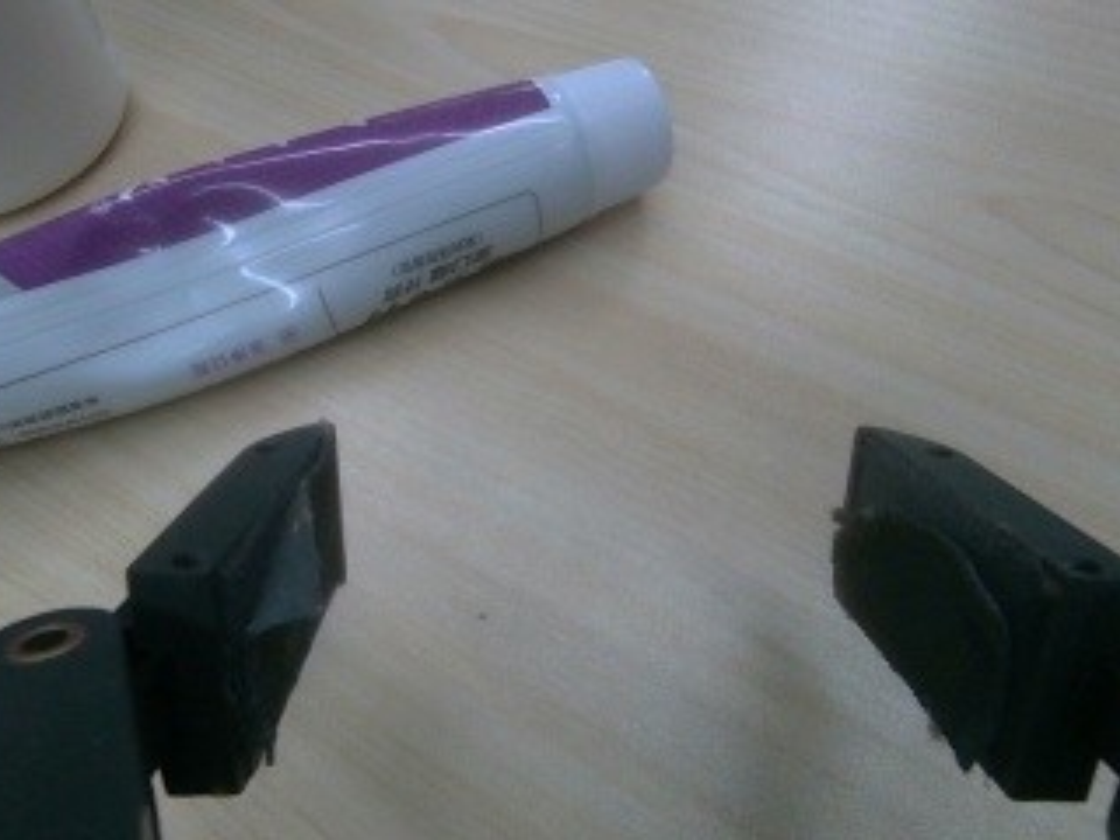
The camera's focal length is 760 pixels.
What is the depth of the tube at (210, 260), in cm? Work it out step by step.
Actual span ≈ 3.5 cm
Edge pixels: (181, 177), (249, 369)
Apparent span = sqrt((249 - 181)^2 + (369 - 177)^2) = 204 px
Depth = focal length * actual span / apparent span = 760 * 3.5 / 204 = 13.0 cm
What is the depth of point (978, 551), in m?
0.069
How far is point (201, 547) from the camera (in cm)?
6.6
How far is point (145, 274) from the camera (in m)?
0.130
